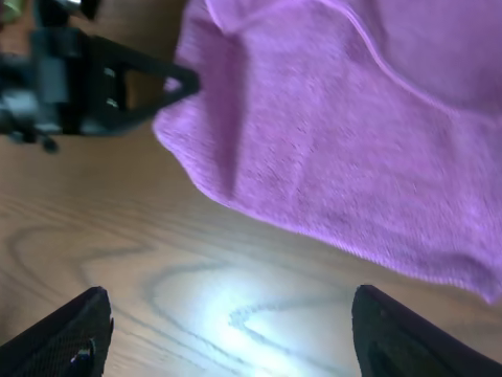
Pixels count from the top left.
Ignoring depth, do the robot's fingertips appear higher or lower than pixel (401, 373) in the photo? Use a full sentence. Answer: In the photo, the robot's fingertips appear higher than pixel (401, 373).
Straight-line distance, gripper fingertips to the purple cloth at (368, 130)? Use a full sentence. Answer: Right now, the purple cloth at (368, 130) is 20.8 centimeters from the gripper tips.
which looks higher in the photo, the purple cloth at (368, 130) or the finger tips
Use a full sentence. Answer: The purple cloth at (368, 130) is higher in the photo.
